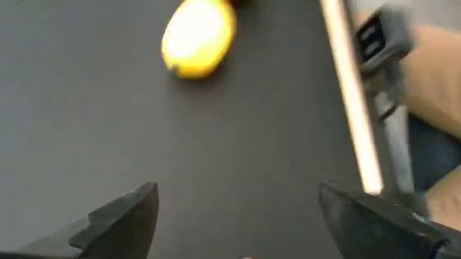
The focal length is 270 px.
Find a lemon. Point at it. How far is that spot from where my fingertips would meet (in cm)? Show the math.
Where the fingertips would meet: at (237, 196), depth ~ 11.0 cm
Lemon: at (200, 29), depth ~ 21.0 cm
Forward = object depth - fingertip depth = 21.0 - 11.0 = 10.0 cm
Right of the fingertips ~ -2.0 cm
Down from the fingertips ~ -11.5 cm
Distance = sqrt(forward**2 + right**2 + down**2) = sqrt(10.0**2 + (-2.0)**2 + (-11.5)**2) = 15.4 cm
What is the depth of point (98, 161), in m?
0.210
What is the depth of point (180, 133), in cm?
22.8
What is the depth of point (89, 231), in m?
0.066
